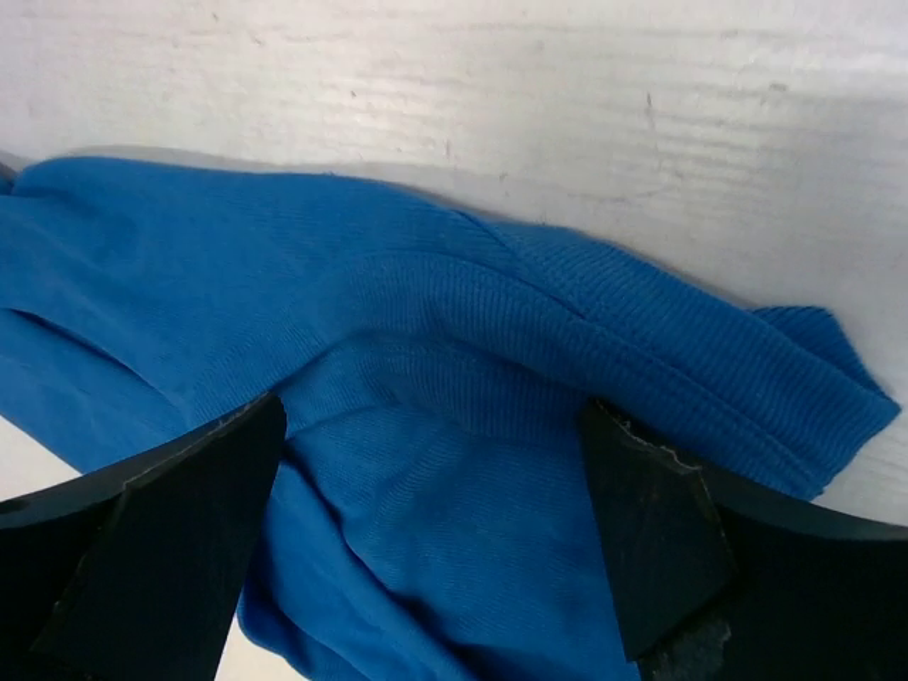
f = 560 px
> Depth to the blue cloth at 433,341, please.
(A) 16 cm
(B) 34 cm
(C) 8 cm
(A)
